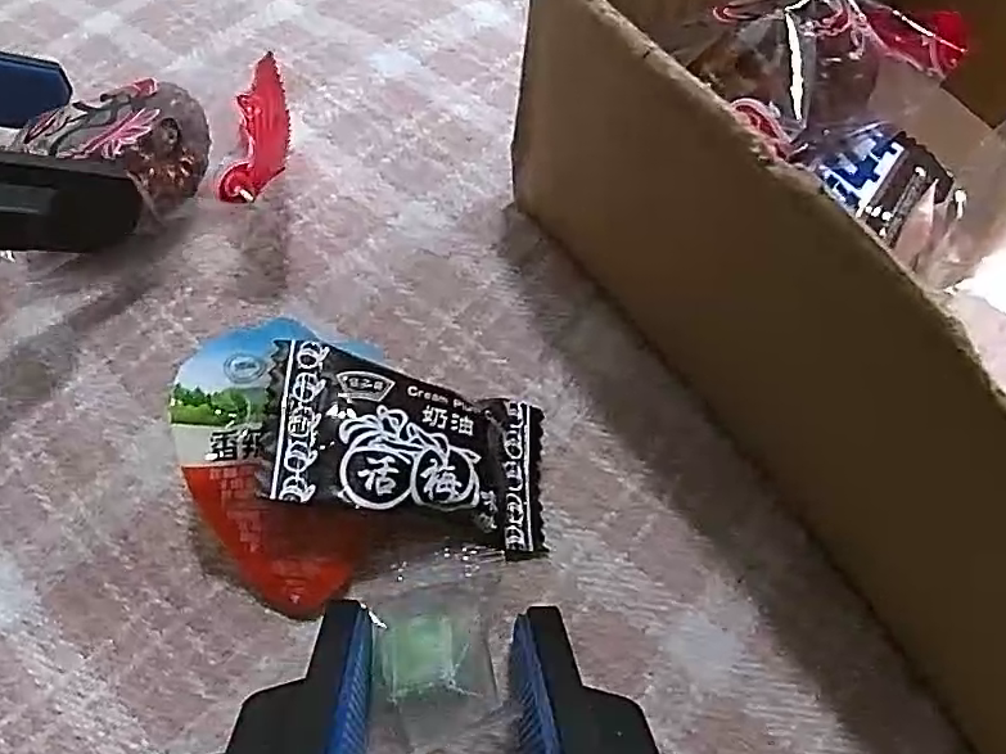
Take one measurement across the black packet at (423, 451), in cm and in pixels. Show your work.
Actual span ≈ 4.8 cm
Edge pixels: (265, 412), (538, 479)
Span in the image = √((538 - 265)² + (479 - 412)²) = 281 px
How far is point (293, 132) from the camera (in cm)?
18.5
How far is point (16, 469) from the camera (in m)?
0.140
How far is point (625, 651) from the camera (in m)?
0.125
